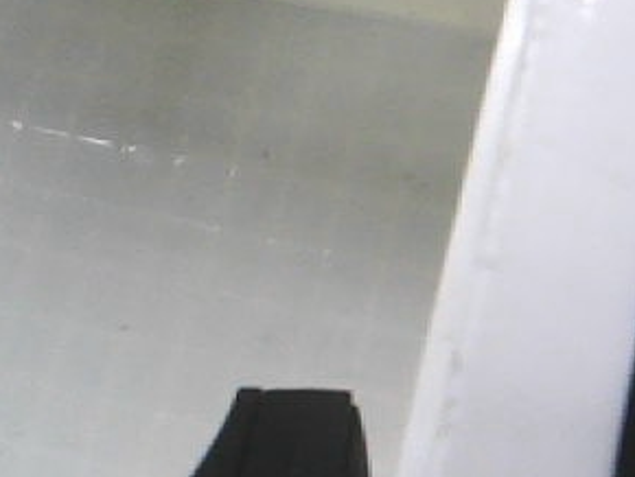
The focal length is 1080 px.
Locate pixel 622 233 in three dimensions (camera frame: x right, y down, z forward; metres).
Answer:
(0.029, 0.000, 0.100)

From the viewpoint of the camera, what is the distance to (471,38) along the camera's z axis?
0.307 m

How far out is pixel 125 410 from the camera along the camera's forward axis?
0.315m

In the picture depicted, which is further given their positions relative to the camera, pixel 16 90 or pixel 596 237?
pixel 16 90

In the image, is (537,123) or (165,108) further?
(165,108)

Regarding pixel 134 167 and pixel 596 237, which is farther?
pixel 134 167

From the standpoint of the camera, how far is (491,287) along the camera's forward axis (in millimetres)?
98

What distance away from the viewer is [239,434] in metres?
0.105

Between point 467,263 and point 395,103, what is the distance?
215 millimetres

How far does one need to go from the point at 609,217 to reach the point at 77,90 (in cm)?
26.1

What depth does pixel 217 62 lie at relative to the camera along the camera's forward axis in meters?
0.327

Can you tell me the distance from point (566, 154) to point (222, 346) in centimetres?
22.0

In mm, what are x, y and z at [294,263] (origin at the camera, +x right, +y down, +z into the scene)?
(-6, 7, 310)

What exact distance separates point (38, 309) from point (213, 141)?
2.73 inches

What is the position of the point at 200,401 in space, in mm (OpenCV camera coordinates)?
(-32, 45, 310)

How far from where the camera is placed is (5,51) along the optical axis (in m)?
0.346

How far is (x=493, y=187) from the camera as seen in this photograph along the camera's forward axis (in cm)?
10.0

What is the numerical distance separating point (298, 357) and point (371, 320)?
0.89 inches

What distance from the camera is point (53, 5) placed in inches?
13.56

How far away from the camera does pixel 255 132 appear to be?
32.0cm

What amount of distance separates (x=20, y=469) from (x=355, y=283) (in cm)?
10.6
